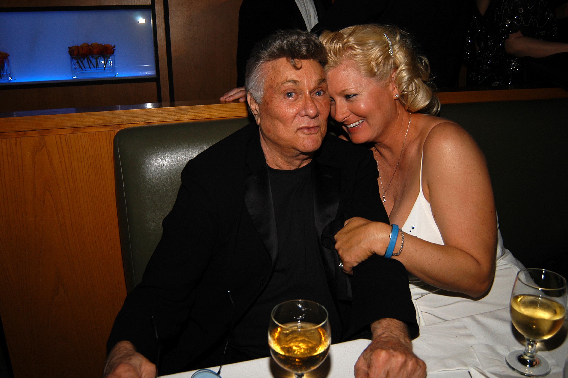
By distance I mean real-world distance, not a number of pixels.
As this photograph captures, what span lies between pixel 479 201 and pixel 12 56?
4315mm

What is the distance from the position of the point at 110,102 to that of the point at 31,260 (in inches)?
112

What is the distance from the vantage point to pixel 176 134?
1.51m

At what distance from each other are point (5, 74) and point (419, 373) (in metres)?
4.44

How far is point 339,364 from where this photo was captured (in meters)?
0.80

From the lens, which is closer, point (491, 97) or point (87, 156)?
point (87, 156)

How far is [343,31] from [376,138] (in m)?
0.44

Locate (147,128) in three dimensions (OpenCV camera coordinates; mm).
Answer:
(-530, -234, 1491)

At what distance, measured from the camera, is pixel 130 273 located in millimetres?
1480

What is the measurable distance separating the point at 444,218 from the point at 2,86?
165 inches

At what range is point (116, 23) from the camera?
12.7 feet

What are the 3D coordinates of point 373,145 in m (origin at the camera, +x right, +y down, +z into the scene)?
(0.42, -0.20, 1.80)

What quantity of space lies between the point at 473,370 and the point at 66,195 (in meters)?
1.54

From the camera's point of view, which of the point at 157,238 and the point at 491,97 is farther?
the point at 491,97

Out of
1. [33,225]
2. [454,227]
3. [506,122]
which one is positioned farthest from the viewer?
[506,122]

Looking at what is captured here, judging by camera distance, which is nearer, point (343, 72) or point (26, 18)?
point (343, 72)

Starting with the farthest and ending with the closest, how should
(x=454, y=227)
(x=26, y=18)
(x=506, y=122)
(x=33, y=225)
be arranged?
(x=26, y=18), (x=506, y=122), (x=33, y=225), (x=454, y=227)

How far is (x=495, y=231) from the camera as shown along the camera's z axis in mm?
1285

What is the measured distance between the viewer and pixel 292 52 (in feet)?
4.33

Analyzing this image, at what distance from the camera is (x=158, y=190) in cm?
146

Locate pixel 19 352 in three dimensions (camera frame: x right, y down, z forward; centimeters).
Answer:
(-112, 69, 163)

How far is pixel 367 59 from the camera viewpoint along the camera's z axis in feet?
4.71

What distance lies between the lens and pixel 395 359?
31.9 inches
